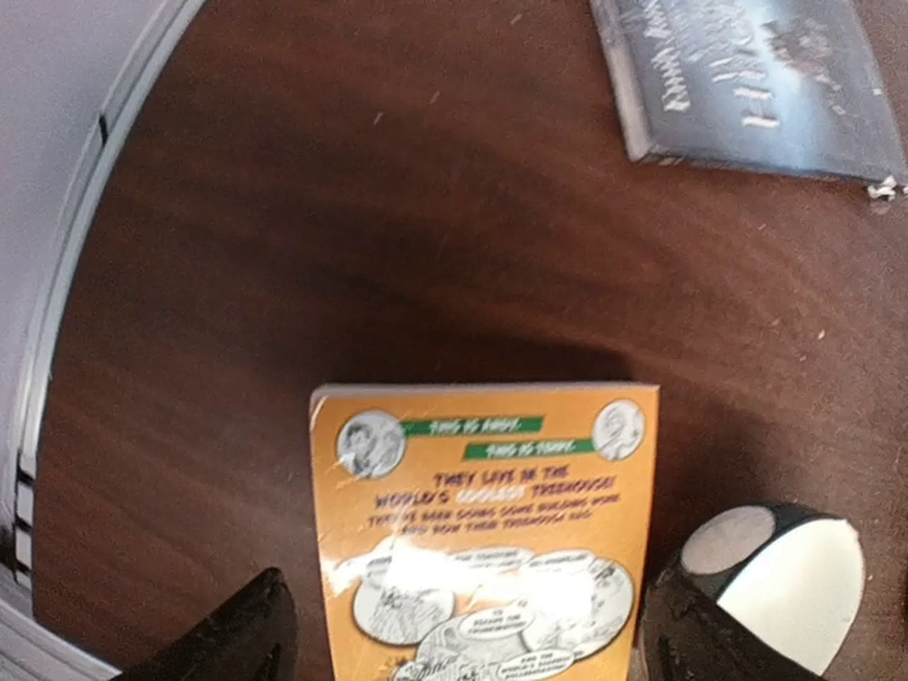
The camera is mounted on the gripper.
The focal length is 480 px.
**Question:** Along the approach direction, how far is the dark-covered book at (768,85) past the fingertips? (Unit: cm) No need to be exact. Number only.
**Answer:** 16

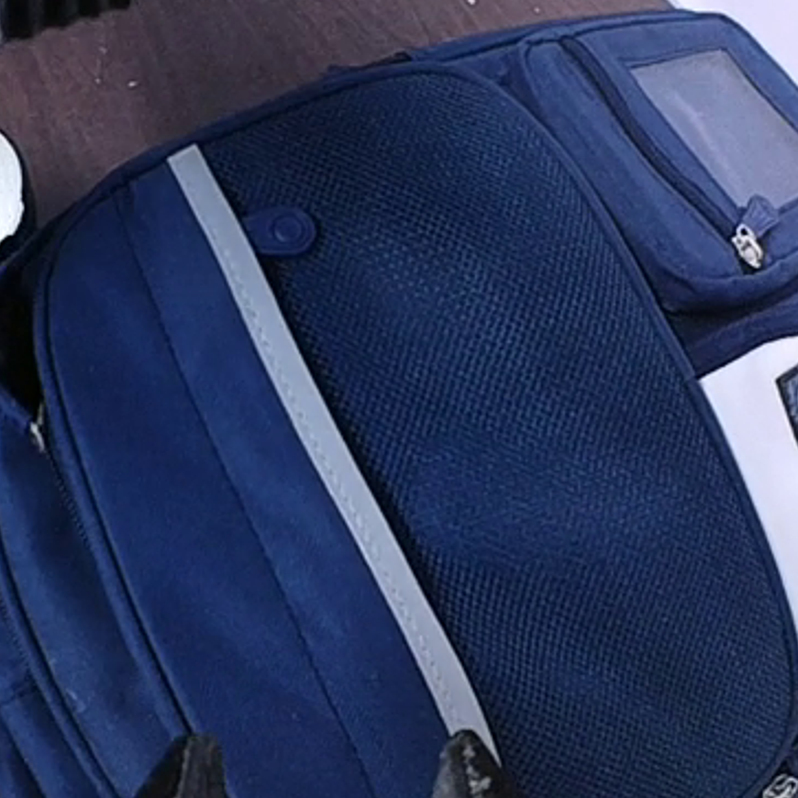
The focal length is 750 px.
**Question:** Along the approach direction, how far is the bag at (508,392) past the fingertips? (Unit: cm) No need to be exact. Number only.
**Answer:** 10

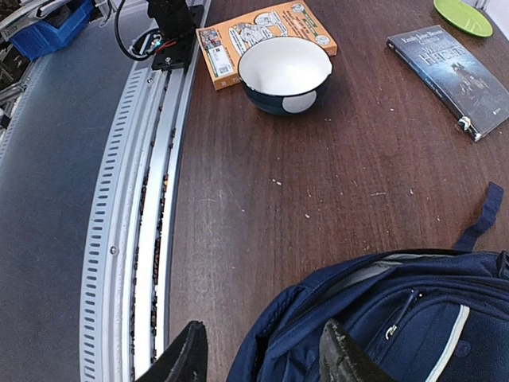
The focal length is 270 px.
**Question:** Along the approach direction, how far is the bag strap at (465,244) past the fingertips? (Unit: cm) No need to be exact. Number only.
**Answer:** 14

